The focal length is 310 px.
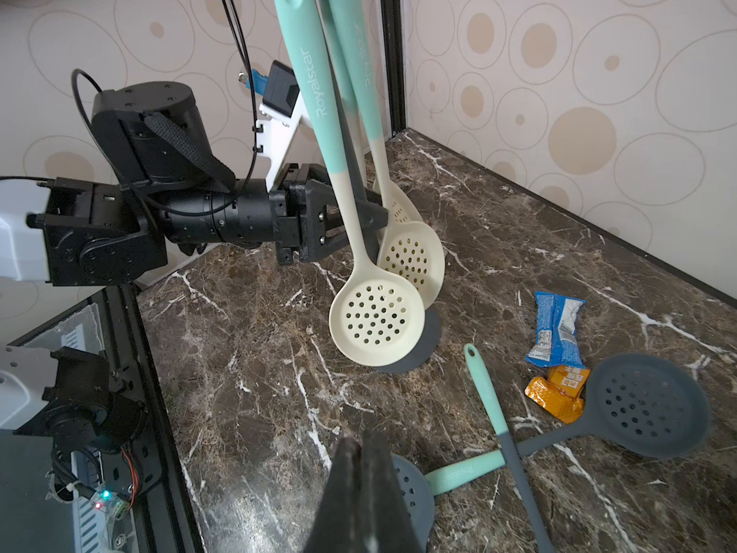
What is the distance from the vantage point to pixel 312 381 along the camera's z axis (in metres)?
0.449

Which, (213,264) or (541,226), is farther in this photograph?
(213,264)

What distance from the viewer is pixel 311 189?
0.817 feet

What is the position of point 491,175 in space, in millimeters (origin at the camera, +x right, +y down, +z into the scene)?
(256, -197, 650)

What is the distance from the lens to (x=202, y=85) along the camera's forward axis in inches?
21.01

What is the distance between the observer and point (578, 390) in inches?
14.94

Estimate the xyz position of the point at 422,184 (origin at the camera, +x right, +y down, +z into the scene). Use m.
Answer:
(0.114, -0.184, 0.663)

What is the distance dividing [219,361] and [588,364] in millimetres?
533

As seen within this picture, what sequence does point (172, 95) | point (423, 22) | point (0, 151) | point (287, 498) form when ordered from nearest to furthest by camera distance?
point (172, 95) → point (287, 498) → point (0, 151) → point (423, 22)

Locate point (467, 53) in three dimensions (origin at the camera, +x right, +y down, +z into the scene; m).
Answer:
(0.188, -0.398, 0.593)

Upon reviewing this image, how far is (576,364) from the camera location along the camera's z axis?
0.383m

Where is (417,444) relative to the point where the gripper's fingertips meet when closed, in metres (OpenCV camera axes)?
(0.061, 0.144, 0.290)

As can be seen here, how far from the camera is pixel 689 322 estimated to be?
1.394 feet

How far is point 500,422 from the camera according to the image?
36.4 cm

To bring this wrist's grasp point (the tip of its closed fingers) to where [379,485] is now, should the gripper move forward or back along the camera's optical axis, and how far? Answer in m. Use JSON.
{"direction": "back", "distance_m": 0.024}

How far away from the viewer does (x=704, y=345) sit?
16.00 inches

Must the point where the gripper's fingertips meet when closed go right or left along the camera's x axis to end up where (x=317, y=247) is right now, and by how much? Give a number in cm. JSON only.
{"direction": "left", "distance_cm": 4.4}

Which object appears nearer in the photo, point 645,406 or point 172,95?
point 172,95

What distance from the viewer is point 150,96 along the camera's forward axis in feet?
0.702

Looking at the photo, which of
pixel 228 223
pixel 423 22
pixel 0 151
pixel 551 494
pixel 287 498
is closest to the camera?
pixel 228 223

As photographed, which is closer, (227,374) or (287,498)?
(287,498)

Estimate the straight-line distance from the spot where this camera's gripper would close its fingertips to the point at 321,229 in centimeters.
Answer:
19.8

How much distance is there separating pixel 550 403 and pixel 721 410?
7.19 inches

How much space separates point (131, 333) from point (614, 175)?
0.855m

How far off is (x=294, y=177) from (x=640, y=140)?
1.656 ft

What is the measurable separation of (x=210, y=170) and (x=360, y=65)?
0.448 feet

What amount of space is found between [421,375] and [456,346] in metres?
0.066
